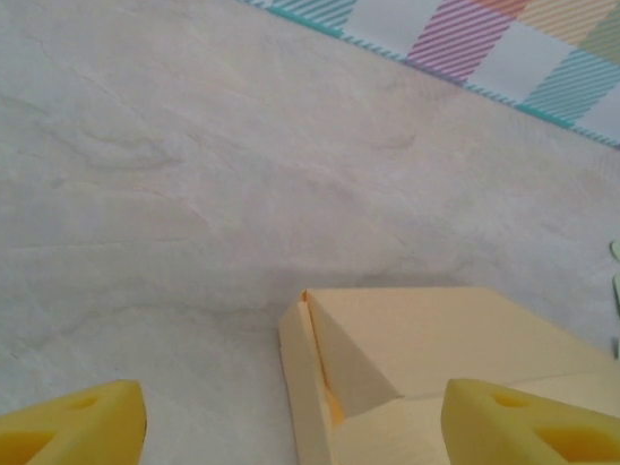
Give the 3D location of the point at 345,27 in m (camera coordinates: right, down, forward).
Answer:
(0.042, -0.241, 0.524)

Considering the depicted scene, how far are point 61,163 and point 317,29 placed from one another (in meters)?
0.35

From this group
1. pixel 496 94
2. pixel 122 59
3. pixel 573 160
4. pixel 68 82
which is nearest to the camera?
pixel 68 82

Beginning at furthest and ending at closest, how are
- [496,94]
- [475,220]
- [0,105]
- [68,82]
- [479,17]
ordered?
[496,94], [479,17], [475,220], [68,82], [0,105]

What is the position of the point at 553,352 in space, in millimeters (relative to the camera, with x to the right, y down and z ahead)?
(138, 68, 255)

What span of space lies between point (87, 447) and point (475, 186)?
439 millimetres

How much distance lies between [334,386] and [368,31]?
0.44 metres

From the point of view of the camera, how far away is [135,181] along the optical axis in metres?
0.30

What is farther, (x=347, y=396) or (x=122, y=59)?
(x=122, y=59)

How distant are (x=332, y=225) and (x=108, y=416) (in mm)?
284

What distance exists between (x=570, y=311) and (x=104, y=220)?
393mm

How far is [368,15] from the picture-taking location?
0.51 meters

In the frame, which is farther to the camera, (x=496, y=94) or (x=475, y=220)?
(x=496, y=94)

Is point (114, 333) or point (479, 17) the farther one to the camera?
point (479, 17)

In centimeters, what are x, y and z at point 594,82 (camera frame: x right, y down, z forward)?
(35.8, -19.0, 57.3)

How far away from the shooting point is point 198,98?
37.1 centimetres

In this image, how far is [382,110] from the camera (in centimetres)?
46.0

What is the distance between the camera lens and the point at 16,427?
69 mm

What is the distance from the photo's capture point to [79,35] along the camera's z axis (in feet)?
1.17

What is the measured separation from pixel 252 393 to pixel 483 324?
0.14 m

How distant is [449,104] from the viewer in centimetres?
51.4

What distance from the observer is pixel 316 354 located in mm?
243

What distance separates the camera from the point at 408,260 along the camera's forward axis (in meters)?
0.36
